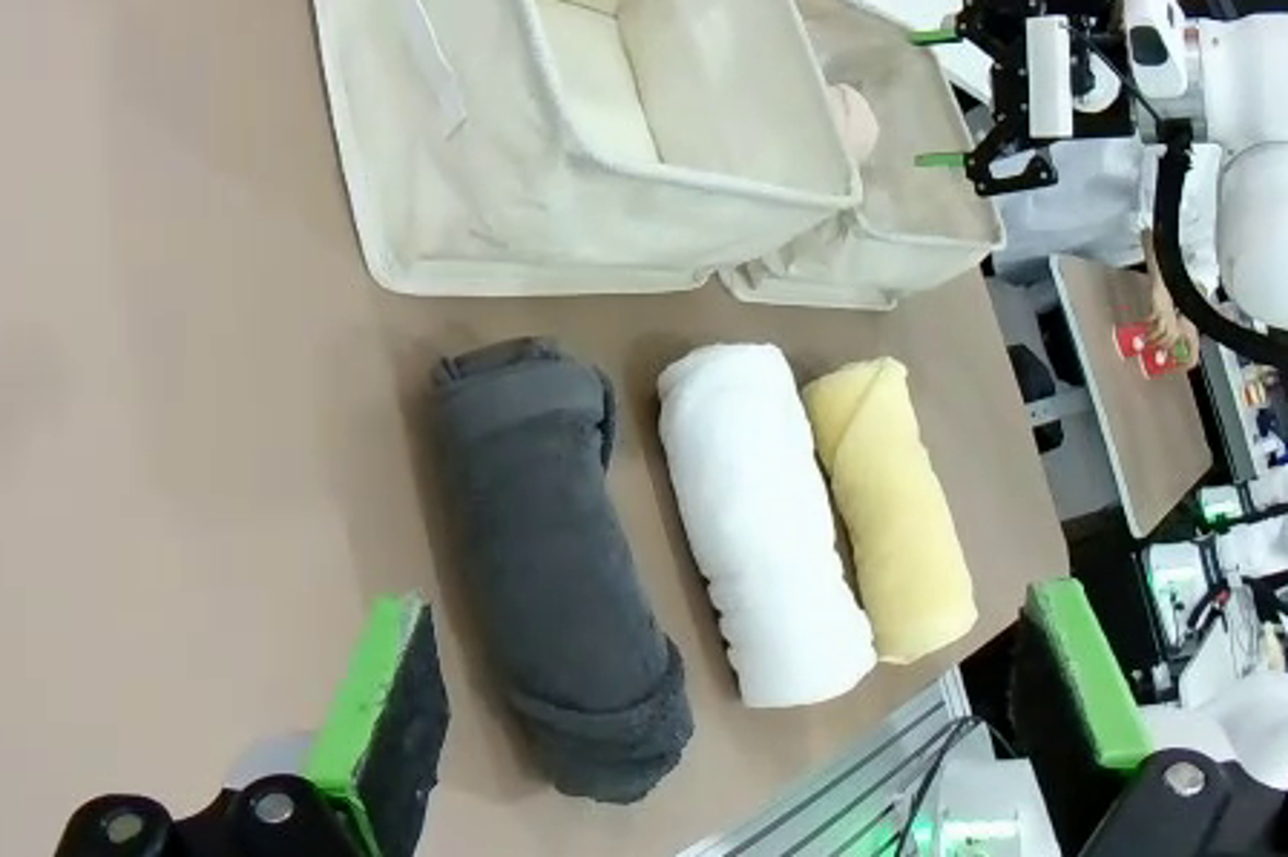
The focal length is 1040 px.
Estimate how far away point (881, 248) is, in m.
0.727
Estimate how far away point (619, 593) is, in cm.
43.7
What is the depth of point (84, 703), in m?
0.297
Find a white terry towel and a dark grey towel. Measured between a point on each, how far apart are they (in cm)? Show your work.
White terry towel: pixel (737, 432), depth ~ 57.3 cm
Dark grey towel: pixel (590, 671), depth ~ 41.9 cm
Difference in the image plane ~ 10.8 cm
Depth difference = 57.3 - 41.9 = 15.4 cm
Straight-line distance = sqrt(difference in the image plane**2 + depth difference**2) = sqrt(10.8**2 + 15.4**2) = 18.8 cm
